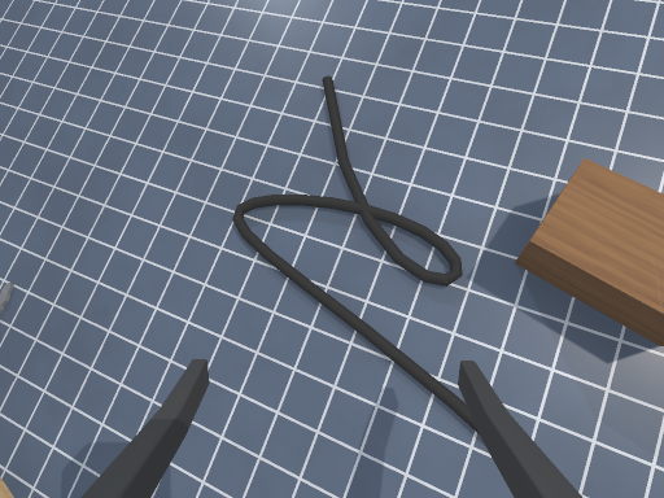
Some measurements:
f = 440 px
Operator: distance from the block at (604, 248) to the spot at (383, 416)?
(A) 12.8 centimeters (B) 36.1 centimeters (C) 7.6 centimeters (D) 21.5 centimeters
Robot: A
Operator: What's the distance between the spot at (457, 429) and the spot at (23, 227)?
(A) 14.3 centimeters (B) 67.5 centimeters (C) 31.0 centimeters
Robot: C
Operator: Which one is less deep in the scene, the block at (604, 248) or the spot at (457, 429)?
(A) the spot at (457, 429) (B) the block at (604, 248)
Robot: B
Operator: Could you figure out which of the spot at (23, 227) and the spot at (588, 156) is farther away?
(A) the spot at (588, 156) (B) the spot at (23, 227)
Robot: B
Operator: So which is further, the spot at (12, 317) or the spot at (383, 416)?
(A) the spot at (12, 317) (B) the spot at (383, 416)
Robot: A
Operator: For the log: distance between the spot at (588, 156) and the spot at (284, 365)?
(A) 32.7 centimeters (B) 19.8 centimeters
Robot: B
